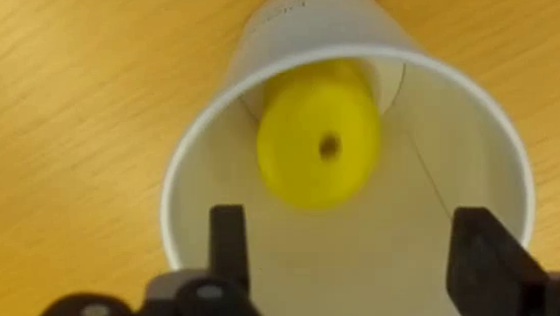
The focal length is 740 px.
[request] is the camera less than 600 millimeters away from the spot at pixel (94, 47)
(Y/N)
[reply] Y
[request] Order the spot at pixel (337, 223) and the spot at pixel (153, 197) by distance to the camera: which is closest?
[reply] The spot at pixel (337, 223) is nearer.
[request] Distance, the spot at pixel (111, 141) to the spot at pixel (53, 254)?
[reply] Around 63 millimeters, point to point.
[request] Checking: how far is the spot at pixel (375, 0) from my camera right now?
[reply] That's 262 millimeters.
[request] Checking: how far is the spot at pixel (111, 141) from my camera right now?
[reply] Roughly 288 millimeters from the viewpoint.
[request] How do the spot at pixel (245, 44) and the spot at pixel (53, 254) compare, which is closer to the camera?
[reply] The spot at pixel (245, 44) is in front.
